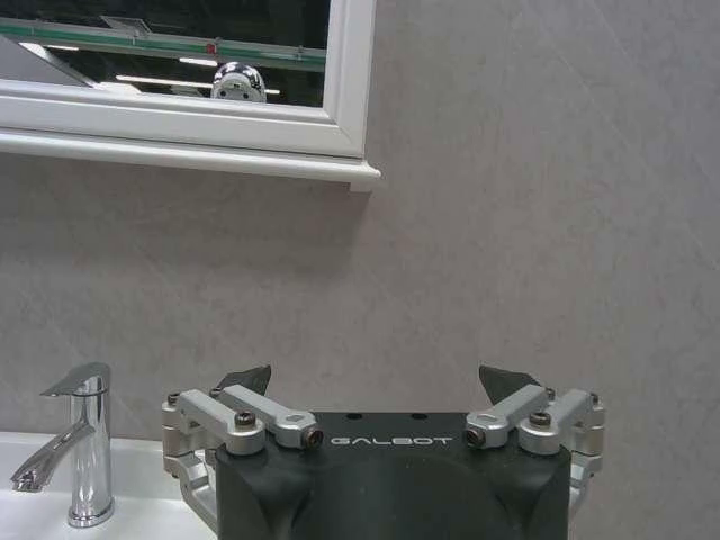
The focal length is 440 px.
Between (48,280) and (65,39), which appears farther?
(48,280)

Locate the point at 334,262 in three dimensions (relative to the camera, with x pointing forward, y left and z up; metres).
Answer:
(0.582, 0.026, 0.014)

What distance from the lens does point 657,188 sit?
58.4 centimetres

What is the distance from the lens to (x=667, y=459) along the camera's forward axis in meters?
0.615

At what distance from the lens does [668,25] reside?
0.567m

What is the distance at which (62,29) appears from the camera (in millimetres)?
502

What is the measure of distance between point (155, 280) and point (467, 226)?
42.0 cm

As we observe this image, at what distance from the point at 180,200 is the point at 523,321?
0.486 m

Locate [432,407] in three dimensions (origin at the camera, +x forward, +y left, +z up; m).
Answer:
(0.602, -0.108, -0.187)

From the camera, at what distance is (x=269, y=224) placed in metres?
0.576

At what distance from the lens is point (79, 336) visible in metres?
0.582

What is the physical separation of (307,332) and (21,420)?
1.336 ft

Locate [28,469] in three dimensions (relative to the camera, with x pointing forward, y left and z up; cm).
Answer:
(41.7, 31.4, -19.0)

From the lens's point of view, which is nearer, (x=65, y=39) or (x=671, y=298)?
(x=65, y=39)

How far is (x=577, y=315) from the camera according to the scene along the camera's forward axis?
0.596 meters

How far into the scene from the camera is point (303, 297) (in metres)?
0.585

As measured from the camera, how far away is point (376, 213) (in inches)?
22.76

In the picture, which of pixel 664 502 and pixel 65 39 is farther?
pixel 664 502

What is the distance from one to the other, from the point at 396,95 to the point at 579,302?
373mm

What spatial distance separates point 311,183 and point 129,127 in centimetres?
21.7

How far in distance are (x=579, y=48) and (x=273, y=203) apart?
44.9cm
